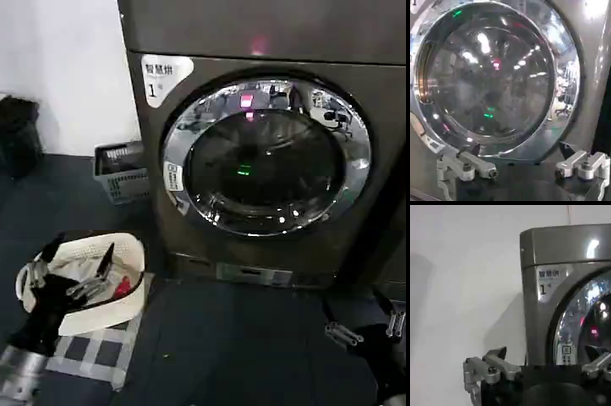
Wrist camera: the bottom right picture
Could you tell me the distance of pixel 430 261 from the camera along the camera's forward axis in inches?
56.47

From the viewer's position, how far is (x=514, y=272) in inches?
53.55

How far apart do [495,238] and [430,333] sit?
836mm

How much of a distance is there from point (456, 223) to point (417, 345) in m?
0.95

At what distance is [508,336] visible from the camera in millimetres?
1264

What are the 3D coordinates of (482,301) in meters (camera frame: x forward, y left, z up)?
(1.333, 0.193, 0.025)

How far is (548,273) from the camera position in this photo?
59.8cm

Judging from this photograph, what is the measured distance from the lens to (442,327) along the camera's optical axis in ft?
4.33

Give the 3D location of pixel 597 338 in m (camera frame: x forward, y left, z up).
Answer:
(0.579, -0.298, -0.114)

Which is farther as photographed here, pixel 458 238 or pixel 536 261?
pixel 458 238

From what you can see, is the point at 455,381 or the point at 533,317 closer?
the point at 533,317

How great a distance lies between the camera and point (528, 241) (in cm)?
63.9

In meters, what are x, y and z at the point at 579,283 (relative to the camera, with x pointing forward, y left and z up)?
(0.572, -0.229, 0.074)

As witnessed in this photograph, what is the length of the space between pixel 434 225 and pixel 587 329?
1433 mm

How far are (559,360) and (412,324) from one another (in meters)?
1.16

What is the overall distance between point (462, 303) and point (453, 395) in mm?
609

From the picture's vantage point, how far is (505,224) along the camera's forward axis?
4.767ft

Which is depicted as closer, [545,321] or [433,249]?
[545,321]

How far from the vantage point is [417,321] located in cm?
134.6

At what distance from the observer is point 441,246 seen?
1454mm

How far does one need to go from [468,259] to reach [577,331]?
3.631ft
